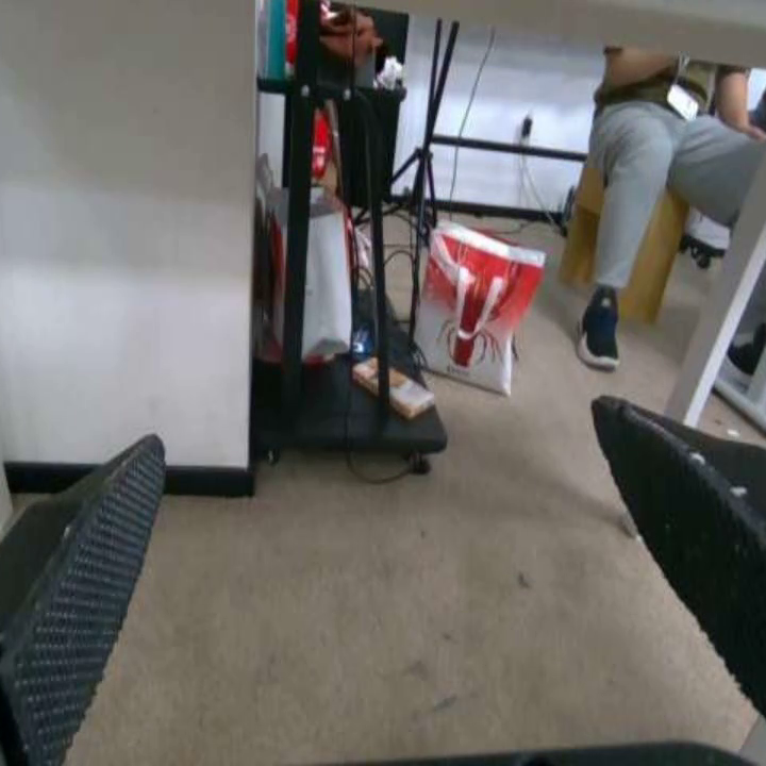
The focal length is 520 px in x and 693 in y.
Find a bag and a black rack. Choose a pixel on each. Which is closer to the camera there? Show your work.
Bag: at (482, 280), depth ~ 132.4 cm
Black rack: at (305, 405), depth ~ 111.5 cm
Depths: 111.5 < 132.4
Closer: black rack
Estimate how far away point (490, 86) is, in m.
2.71
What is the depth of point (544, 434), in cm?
129.4
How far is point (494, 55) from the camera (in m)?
2.65
